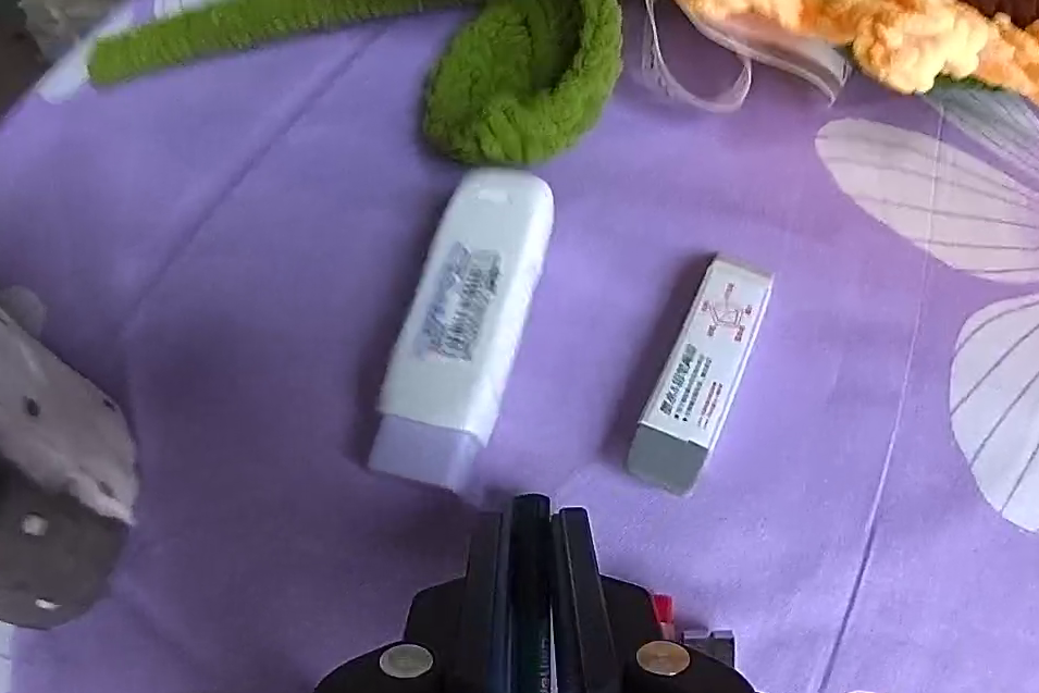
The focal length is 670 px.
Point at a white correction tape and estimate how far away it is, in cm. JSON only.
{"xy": [461, 321], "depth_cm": 14.2}
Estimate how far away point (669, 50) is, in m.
0.19
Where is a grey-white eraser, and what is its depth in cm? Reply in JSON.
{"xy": [700, 374], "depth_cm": 13.9}
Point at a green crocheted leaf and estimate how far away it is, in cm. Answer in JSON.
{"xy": [520, 79], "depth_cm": 18.4}
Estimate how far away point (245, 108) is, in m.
0.21
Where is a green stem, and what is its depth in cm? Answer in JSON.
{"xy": [229, 32], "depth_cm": 22.1}
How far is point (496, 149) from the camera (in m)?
0.16
